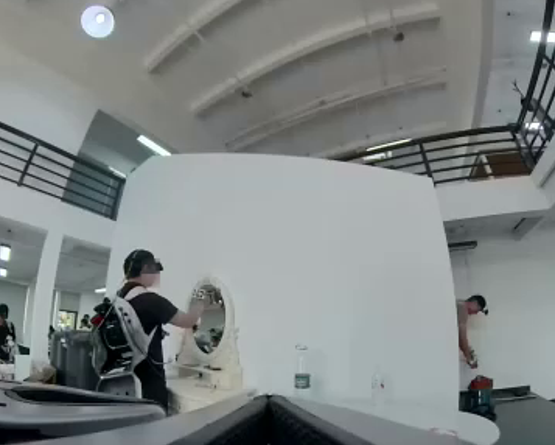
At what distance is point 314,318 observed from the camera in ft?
4.14

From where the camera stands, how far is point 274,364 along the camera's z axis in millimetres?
1266

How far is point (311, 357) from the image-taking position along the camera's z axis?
3.873 feet

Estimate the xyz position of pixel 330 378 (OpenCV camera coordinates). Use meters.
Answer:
(0.303, 0.844, 1.084)

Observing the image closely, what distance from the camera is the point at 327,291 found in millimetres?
1287

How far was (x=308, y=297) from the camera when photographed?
4.349 feet

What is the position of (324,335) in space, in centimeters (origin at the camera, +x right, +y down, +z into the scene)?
(26.9, 62.2, 119.9)

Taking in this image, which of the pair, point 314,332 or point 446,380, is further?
point 314,332

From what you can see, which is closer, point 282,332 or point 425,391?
point 425,391

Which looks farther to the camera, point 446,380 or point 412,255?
point 412,255

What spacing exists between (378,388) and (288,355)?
57.5 cm

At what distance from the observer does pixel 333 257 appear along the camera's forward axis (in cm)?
134.4

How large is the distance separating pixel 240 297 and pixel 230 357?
43.7 cm

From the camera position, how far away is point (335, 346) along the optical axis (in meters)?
1.15

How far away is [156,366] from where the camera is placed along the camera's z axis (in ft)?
3.60

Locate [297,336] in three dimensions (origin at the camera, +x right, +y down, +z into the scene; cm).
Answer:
(12.4, 66.6, 126.7)

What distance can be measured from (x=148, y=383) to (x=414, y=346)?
1465 millimetres

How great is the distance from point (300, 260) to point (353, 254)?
326 millimetres

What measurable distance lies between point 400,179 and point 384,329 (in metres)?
0.86

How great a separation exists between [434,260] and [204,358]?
1.70 meters

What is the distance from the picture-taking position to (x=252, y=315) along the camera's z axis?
4.822 feet
